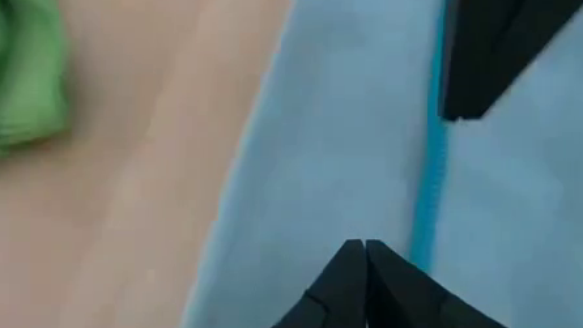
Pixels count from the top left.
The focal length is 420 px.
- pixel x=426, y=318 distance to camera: 63 mm
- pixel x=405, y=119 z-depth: 142 mm
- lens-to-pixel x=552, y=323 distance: 121 mm
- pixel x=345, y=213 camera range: 130 mm
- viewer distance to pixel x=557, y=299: 124 mm
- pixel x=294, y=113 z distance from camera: 145 mm
